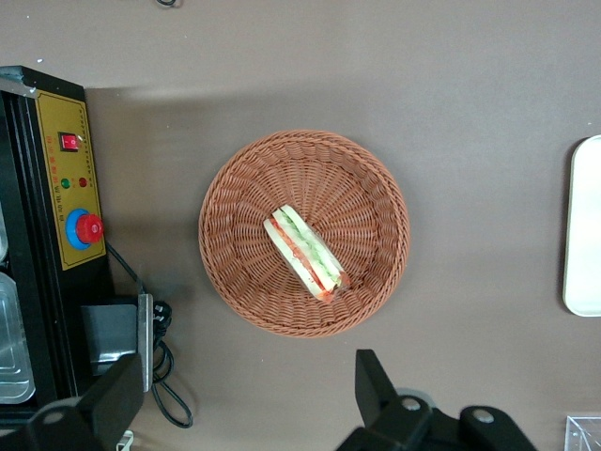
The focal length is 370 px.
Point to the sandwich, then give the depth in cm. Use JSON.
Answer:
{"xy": [305, 252], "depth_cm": 46.7}

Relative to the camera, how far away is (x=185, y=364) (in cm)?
61.4

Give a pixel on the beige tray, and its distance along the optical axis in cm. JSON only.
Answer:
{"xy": [584, 235], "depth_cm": 52.7}

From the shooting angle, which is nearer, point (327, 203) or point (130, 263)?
point (327, 203)

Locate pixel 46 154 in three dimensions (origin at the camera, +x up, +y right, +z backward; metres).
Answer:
(0.095, -0.321, -0.452)

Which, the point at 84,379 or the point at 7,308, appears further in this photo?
the point at 84,379

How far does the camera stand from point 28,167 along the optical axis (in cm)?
43.0

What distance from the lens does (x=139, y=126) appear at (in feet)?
1.808

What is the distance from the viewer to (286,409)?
0.614m

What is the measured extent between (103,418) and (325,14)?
0.541 metres

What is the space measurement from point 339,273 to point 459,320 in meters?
0.249

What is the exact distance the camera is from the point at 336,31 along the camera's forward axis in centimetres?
50.8

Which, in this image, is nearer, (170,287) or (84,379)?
(84,379)

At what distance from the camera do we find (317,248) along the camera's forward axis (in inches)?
18.51

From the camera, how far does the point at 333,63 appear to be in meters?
0.515

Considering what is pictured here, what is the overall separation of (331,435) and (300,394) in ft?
0.304

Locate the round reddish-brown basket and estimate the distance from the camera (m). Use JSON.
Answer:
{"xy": [235, 235], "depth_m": 0.554}

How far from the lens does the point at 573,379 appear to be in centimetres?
56.7

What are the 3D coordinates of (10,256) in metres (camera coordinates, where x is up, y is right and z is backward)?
(-0.032, -0.351, -0.435)

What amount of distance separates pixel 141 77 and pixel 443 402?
2.277 ft
